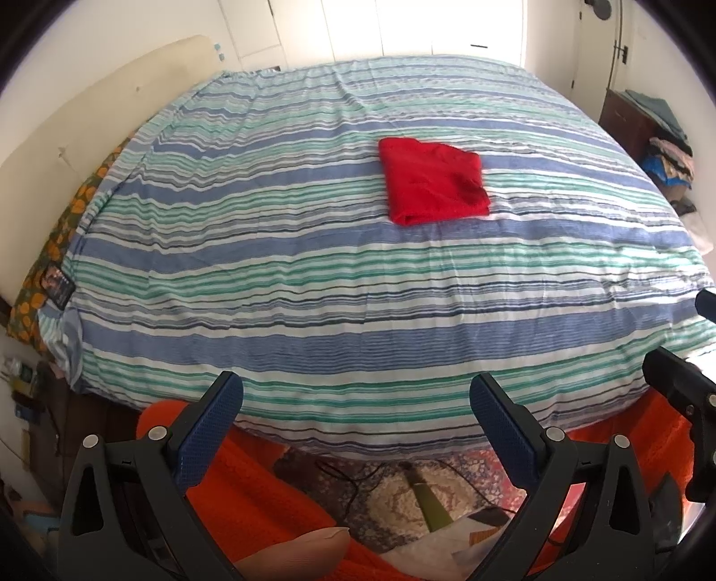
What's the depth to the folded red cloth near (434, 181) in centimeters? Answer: 45.2 cm
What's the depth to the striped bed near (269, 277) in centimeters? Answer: 40.8 cm
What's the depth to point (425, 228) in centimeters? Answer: 41.2 cm
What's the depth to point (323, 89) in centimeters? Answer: 81.5 cm
